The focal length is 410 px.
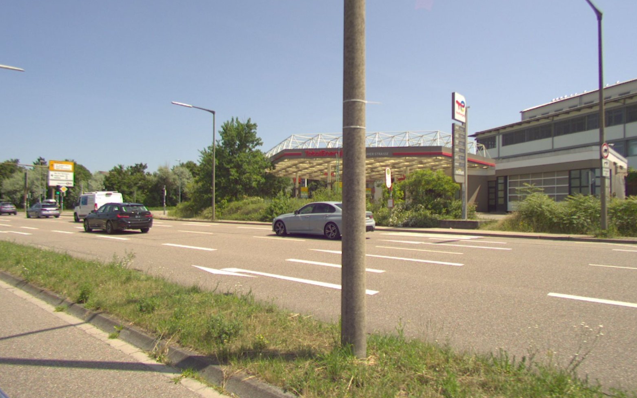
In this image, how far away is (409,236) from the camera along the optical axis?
17436mm

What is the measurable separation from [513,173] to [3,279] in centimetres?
3375

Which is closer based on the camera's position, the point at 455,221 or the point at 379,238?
the point at 379,238

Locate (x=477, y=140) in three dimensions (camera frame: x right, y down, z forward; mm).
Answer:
(28834, -10286, 73770)

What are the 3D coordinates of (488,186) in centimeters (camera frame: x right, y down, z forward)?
(1720, -119, 4118)

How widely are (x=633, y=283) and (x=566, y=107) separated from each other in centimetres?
6640

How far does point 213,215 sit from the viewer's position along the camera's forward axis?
3317 centimetres

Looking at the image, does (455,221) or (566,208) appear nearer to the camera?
(566,208)

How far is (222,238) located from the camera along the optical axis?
55.6ft

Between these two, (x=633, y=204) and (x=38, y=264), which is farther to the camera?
(x=633, y=204)

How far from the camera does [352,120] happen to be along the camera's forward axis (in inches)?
132

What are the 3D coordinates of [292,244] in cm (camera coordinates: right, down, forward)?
(-89, 152, 1387)

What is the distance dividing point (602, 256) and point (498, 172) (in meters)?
26.1

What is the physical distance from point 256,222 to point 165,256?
19.4 m

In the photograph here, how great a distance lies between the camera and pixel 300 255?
10.9 m

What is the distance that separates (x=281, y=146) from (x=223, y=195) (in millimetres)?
8417

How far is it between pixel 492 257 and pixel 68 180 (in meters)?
55.2

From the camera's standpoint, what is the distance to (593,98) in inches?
2309

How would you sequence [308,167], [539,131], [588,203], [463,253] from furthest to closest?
[539,131] → [308,167] → [588,203] → [463,253]

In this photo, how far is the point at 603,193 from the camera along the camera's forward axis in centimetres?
2665

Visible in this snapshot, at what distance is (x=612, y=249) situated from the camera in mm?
11807

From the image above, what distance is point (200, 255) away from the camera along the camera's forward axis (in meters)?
11.3

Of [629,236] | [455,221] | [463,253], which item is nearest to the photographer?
[463,253]
